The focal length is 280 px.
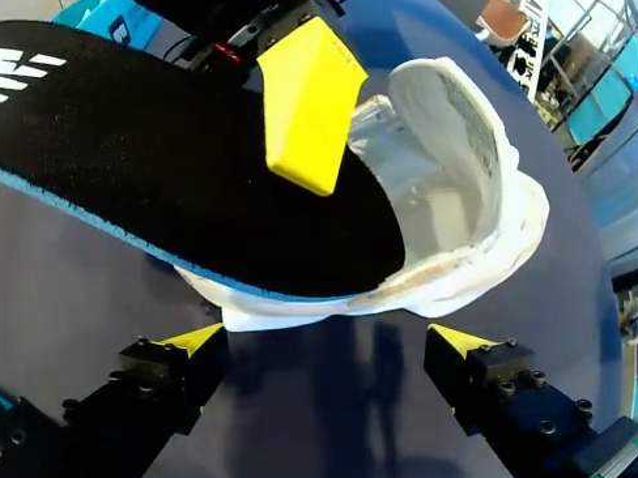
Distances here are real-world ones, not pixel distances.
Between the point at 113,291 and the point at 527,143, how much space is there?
50.4 cm

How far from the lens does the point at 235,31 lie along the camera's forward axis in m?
0.093

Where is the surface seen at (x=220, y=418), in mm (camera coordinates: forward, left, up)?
(167, 75, -136)

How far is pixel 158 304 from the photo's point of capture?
19.5cm

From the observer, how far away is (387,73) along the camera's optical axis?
30.4 centimetres

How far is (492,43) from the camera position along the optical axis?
1.109 meters

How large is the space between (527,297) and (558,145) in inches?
10.55

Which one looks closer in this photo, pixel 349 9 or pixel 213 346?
pixel 213 346

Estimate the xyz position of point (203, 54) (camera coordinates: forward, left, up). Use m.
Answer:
(0.102, 0.056, 0.087)

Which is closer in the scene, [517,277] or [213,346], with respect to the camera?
[213,346]

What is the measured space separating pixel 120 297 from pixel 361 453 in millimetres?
235

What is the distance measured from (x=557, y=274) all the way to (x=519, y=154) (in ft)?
0.509

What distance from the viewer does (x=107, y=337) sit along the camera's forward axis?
0.180 metres

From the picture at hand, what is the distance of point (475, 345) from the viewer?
0.074 meters

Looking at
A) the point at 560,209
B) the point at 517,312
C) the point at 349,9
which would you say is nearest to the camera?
the point at 517,312

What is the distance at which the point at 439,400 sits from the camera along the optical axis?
0.177 metres

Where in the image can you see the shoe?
[460, 153]

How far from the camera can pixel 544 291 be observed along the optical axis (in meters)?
0.208
